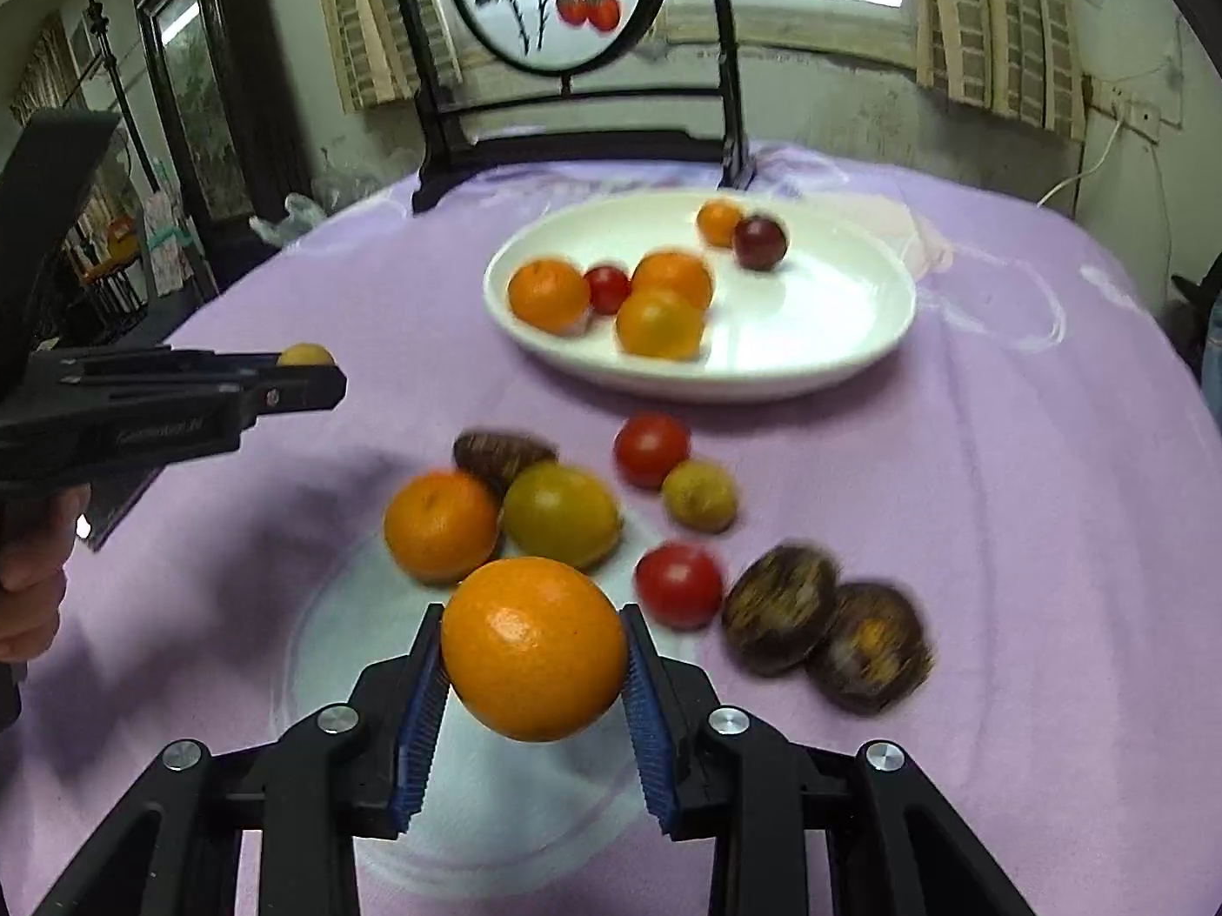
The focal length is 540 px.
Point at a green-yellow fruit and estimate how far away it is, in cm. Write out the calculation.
Position in the image: (561, 514)
Opposite edges: (504, 496), (622, 532)
Apparent span = √((622 - 504)² + (532 - 496)²) = 123 px
True span ≈ 4.4 cm
Distance from the camera = focal length × true span / apparent span = 540 × 4.4 / 123 = 19.3 cm
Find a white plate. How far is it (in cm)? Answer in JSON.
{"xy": [820, 327], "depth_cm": 26.3}
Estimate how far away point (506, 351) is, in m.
0.30
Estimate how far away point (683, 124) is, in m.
0.92
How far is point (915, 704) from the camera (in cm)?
13.2
